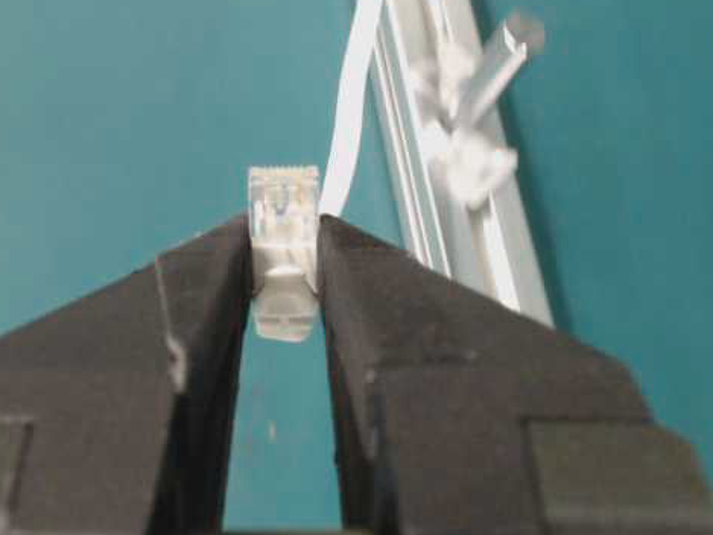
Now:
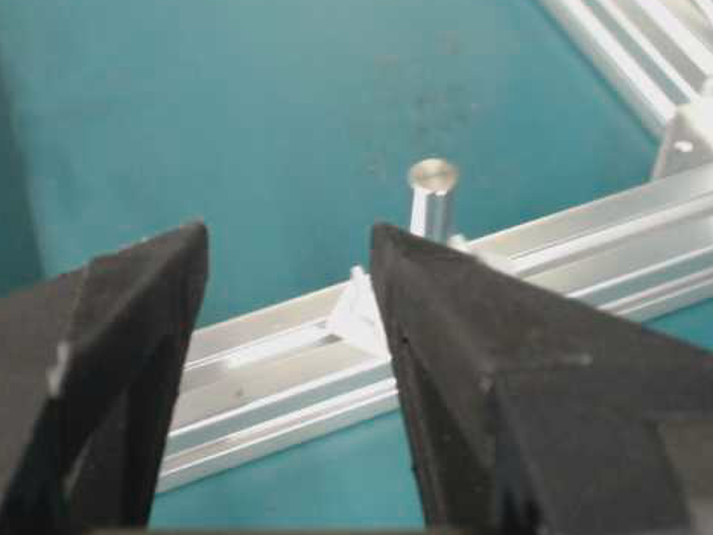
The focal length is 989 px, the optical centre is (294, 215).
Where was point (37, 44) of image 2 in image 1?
out of view
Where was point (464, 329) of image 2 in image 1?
on the gripper
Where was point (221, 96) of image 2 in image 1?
out of view
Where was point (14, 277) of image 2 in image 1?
out of view
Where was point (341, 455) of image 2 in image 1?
out of view
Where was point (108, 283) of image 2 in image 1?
on the gripper
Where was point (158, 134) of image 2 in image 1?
out of view
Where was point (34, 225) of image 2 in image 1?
out of view
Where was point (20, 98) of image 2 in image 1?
out of view
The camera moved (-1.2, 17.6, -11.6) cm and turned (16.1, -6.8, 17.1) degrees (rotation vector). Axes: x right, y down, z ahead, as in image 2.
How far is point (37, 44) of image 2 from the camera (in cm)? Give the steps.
In image 1: out of view, so can't triangulate
Depth: about 41.0 cm
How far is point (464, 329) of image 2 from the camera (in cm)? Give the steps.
In image 1: it moves with the camera, so can't triangulate
Depth: about 9.2 cm
